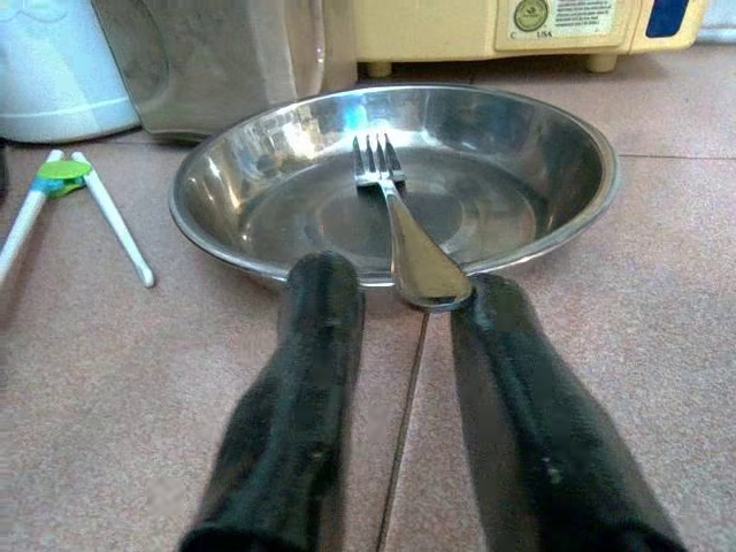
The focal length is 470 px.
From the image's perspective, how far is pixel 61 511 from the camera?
11.3 centimetres

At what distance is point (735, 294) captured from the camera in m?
0.149

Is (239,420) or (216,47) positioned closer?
(239,420)

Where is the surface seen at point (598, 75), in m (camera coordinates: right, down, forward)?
(0.157, -0.137, 0.315)

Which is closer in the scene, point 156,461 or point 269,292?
point 156,461

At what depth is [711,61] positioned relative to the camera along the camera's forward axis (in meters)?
0.321

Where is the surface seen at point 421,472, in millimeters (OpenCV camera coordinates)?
(12, 48, 112)

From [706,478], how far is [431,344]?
7.4 centimetres

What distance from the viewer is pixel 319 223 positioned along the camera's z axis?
7.82 inches

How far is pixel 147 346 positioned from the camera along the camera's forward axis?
0.502 feet

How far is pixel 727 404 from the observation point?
4.69 inches

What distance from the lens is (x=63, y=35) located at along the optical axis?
25.3cm

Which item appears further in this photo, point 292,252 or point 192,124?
point 192,124

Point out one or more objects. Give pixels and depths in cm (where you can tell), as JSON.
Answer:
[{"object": "fork", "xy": [396, 220]}, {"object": "steel bowl", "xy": [217, 173], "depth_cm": 19.1}]

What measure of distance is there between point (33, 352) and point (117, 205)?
9.6 centimetres

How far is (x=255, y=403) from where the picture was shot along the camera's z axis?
0.207 ft

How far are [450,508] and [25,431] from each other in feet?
0.391

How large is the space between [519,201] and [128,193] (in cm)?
19.2
